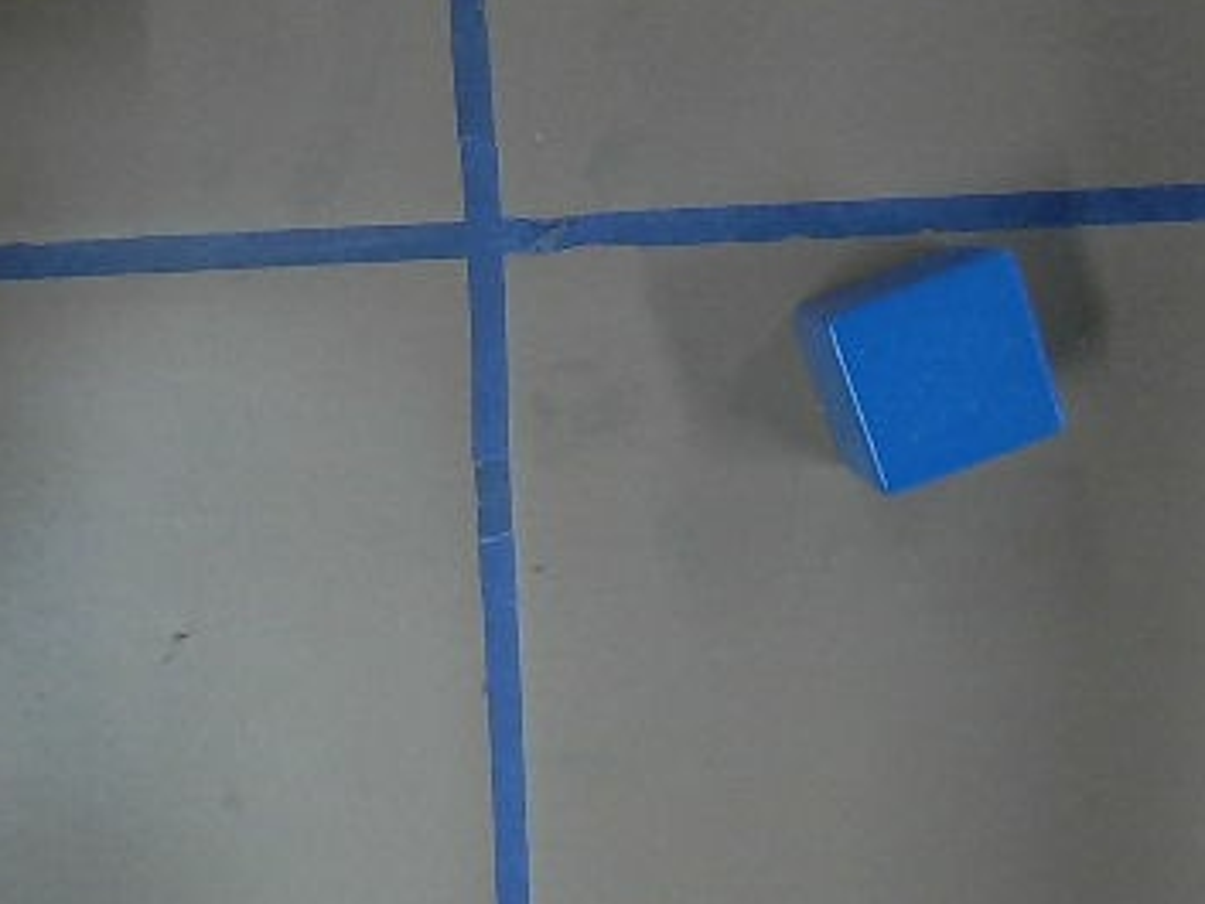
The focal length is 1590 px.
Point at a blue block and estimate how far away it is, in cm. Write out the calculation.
Location: (930, 356)
Endpoints: (897, 271), (965, 464)
Size in pixels = sqrt((965 - 897)^2 + (464 - 271)^2) = 205 px
Physical size ≈ 5.2 cm
Distance from the camera = focal length * physical size / size in pixels = 1590 * 5.2 / 205 = 40.3 cm
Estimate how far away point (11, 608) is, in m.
0.464
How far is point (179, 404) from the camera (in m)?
0.450
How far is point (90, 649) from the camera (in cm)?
46.7
